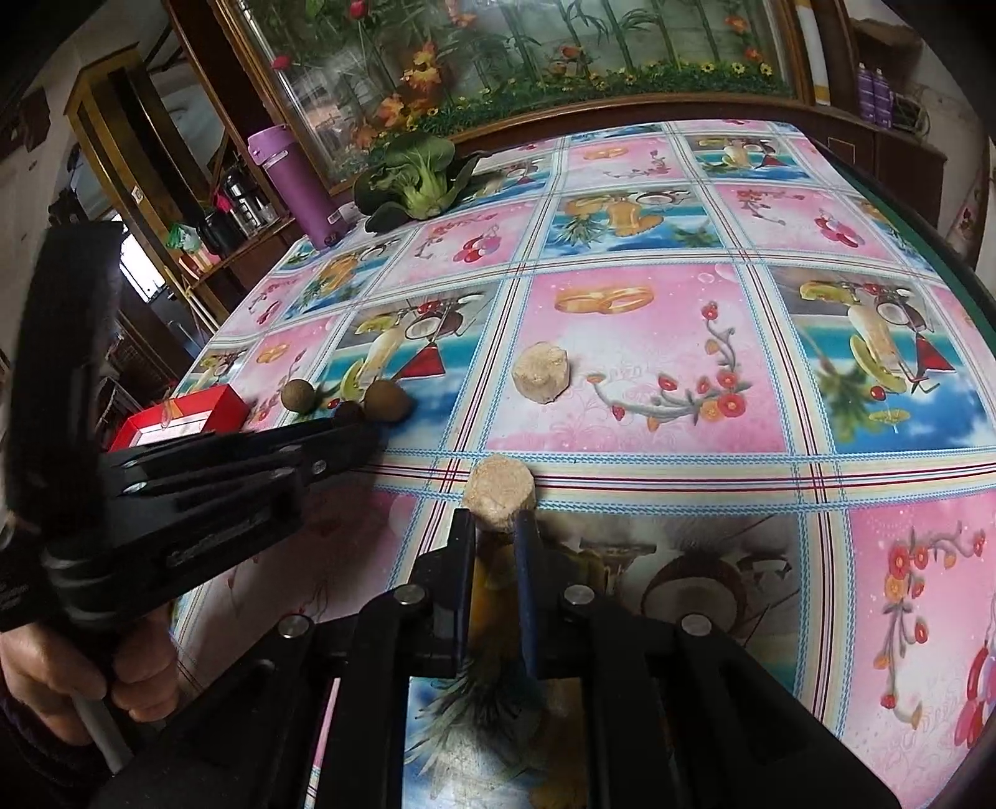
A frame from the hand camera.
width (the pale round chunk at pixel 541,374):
0.025 m.
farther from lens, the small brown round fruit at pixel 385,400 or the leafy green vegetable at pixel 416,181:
The leafy green vegetable.
